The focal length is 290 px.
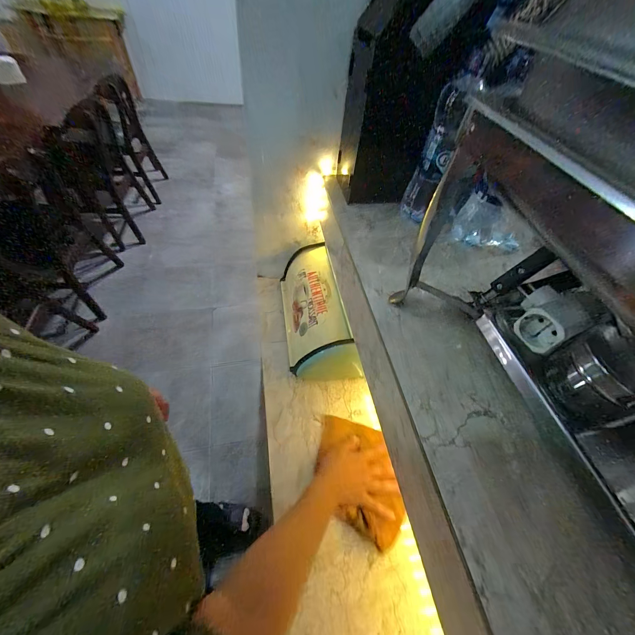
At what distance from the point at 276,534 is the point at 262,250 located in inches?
24.29

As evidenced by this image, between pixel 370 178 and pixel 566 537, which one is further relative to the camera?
pixel 370 178

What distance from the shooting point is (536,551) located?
0.24 metres

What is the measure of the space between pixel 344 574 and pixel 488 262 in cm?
58.2

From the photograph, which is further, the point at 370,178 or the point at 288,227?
the point at 288,227

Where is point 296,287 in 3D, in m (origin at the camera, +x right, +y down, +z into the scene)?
(-0.053, -0.075, 0.723)

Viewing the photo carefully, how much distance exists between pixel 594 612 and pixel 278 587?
288 millimetres

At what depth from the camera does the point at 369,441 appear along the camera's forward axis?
0.56 meters

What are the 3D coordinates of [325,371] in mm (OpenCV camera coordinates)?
(18, 115, 617)

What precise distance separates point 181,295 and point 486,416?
2.449 feet

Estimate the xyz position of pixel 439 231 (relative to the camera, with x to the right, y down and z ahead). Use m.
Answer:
(0.203, -0.143, 0.478)

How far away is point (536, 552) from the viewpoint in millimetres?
241

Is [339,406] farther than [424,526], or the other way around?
[339,406]

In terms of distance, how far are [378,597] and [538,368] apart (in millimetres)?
417

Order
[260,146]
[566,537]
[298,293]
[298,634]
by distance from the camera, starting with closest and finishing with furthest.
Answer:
[566,537], [298,634], [260,146], [298,293]

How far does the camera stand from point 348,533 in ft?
1.58

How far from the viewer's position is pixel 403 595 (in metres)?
0.44

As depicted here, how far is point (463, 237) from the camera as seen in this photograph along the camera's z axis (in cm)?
51.8

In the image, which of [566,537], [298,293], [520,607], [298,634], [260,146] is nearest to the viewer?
[520,607]

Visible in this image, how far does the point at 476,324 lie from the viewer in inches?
14.52

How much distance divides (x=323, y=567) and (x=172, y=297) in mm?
690

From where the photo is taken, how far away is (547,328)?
1.077ft

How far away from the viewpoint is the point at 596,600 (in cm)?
22.5
